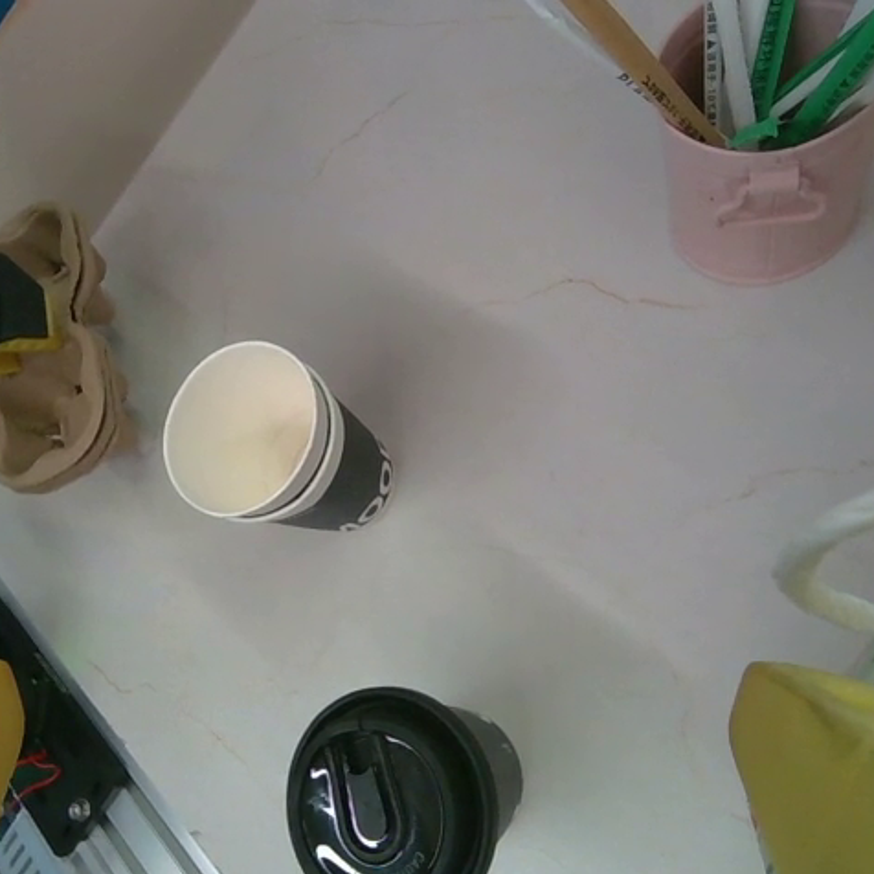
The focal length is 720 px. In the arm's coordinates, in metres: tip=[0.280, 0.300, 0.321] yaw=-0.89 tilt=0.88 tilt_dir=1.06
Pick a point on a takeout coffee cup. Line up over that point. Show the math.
Takeout coffee cup: at (274, 441)
Spot straight below the gripper: (621, 691)
Offset right in the picture ≈ -0.178 m
Offset up in the picture ≈ 0.140 m
Picture right, in the arm's axes = (cos(yaw), sin(yaw)) = (cos(-0.89), sin(-0.89)) = (0.629, -0.777)
Picture up, in the arm's axes = (-sin(yaw), cos(yaw)) = (0.777, 0.629)
Move = offset right × picture right + offset up × picture up = -0.178 × (0.629, -0.777) + 0.140 × (0.777, 0.629) = (-0.003, 0.226) m
New position = tip + move = (0.280, 0.300) + (-0.003, 0.226) = (0.277, 0.526) m
Length of the move = √((-0.003)² + 0.226²) = 0.226 m
Lined up before the move (within 0.02 m)? 0.226 ≥ 0.02, so no
